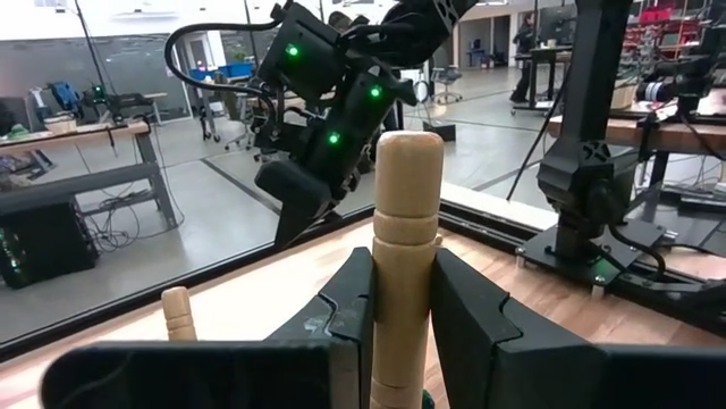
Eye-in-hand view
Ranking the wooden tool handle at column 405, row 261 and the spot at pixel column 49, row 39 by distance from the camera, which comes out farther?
The spot at pixel column 49, row 39
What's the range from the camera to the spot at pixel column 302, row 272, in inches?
23.3 inches
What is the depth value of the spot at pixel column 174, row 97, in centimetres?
490.8 centimetres
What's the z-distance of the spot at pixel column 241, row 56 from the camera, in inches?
193.6 inches
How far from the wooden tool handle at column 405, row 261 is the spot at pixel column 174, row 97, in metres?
5.665 metres
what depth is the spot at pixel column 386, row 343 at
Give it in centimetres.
9.9 centimetres
